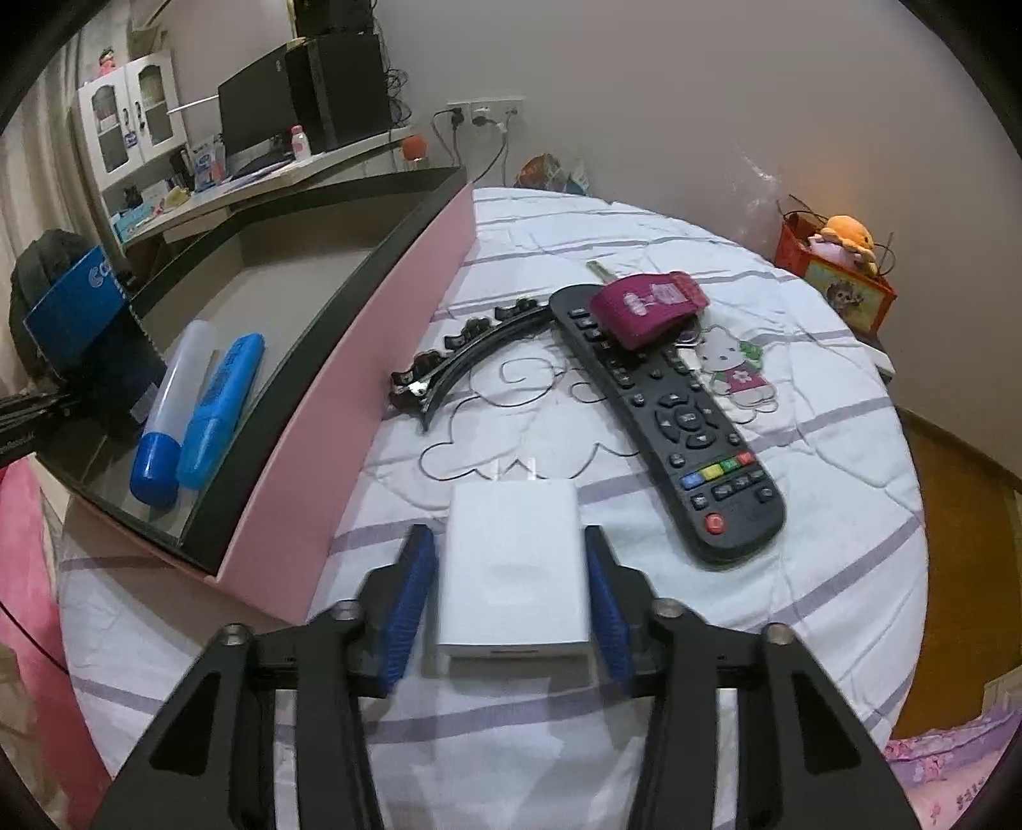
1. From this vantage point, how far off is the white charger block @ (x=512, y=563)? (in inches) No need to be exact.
4 inches, roughly.
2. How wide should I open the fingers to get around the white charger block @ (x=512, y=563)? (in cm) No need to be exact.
My estimate is 4 centimetres.
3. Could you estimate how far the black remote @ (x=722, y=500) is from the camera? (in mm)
It's 117 millimetres away.
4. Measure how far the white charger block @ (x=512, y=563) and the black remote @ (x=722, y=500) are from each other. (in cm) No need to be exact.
Around 7 centimetres.
